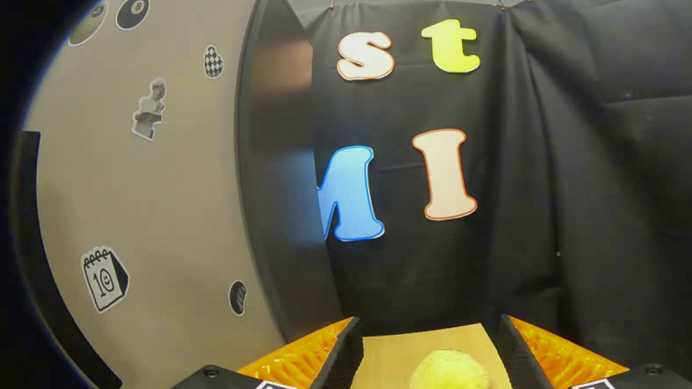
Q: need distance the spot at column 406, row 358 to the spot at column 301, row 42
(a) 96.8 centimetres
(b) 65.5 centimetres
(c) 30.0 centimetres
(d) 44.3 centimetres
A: a
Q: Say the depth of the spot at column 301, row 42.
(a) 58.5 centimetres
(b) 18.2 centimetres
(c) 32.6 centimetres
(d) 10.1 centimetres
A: a
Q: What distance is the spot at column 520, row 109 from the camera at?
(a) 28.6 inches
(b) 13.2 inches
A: a
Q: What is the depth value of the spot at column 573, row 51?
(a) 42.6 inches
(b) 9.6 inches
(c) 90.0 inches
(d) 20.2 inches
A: d
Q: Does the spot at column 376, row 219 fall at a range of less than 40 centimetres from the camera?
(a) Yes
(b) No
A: b
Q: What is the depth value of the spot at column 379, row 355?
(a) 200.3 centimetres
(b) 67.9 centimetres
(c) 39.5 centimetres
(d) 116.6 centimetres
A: b
